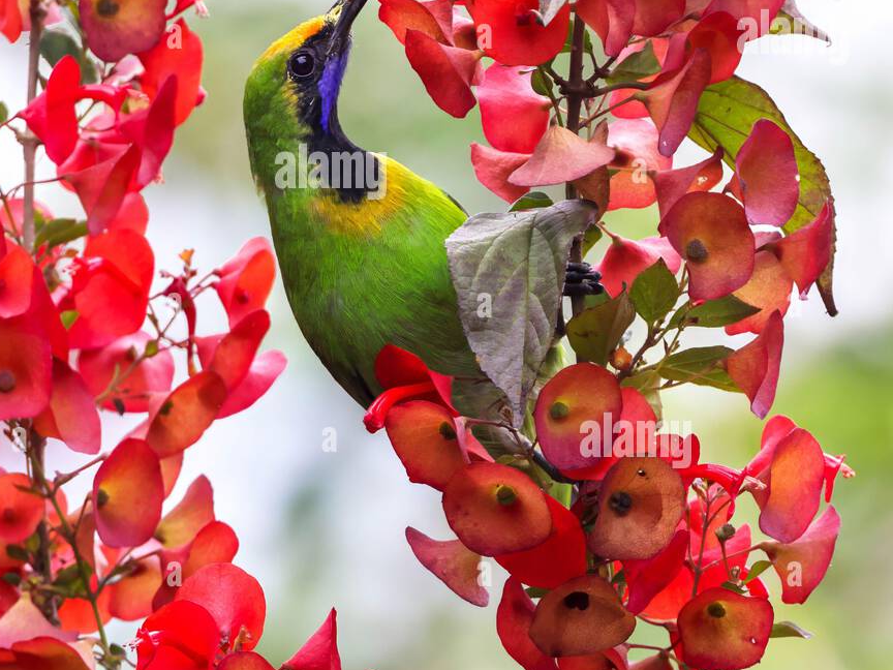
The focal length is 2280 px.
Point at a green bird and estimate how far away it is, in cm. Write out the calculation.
Location: (361, 223)
Edges: (274, 42), (490, 448)
Apparent span = sqrt((490 - 274)**2 + (448 - 42)**2) = 460 px
Real span ~ 12.2 cm
Depth = focal length * real span / apparent span = 2280 * 12.2 / 460 = 60.5 cm
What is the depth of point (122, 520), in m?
0.461
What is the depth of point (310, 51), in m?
0.627
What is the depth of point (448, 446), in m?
0.419
